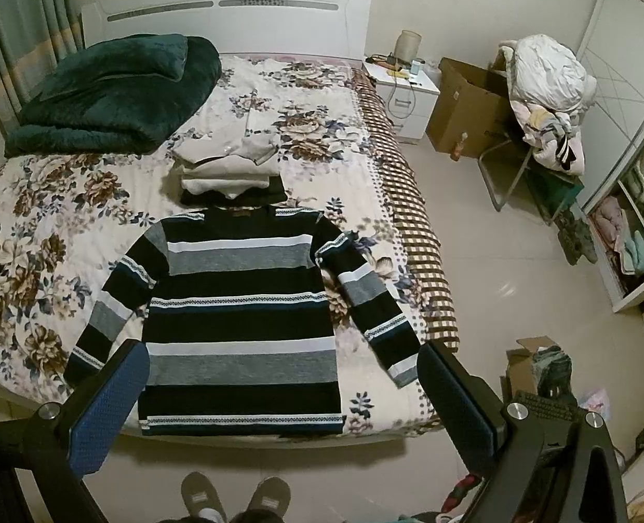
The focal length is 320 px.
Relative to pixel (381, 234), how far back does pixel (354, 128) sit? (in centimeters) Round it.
~28 cm

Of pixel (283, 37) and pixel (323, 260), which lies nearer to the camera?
Pixel (323, 260)

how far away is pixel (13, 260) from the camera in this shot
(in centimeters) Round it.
~63 cm

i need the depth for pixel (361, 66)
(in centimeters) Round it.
~160 cm

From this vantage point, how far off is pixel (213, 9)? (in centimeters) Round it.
~129 cm

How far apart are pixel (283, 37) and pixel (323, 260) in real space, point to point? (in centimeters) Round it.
~147 cm

